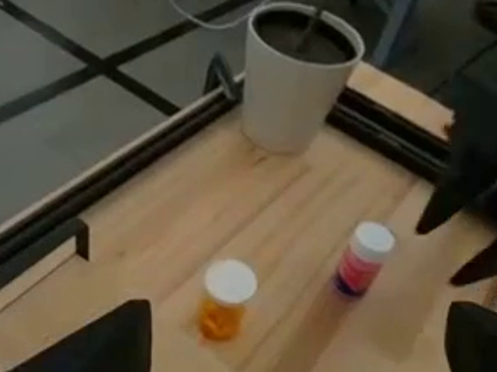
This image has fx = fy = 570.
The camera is 43.6 centimeters above the table.
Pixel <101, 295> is 14.0 centimeters above the table.
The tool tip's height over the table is 34.8 centimeters.
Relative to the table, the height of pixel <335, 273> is 0.0 centimeters.
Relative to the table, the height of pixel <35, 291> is 13.9 centimeters.
